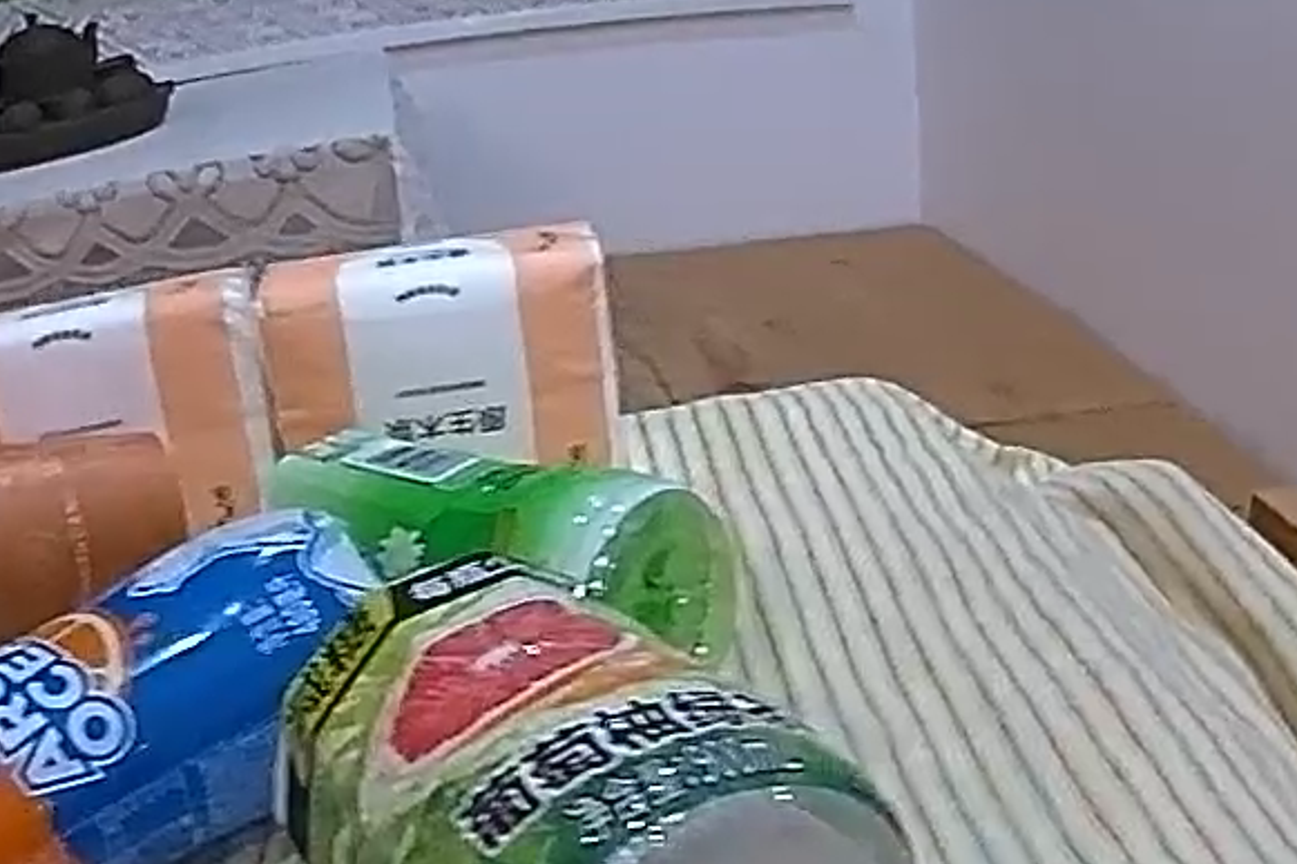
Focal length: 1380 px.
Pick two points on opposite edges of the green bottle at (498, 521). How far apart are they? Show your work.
Real size: about 12.7 cm
Edges: (278, 467), (737, 581)
Size in the image = sqrt((737 - 278)^2 + (581 - 467)^2) = 473 px
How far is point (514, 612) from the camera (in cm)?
24.0
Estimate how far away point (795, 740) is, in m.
0.20
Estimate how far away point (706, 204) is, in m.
1.82
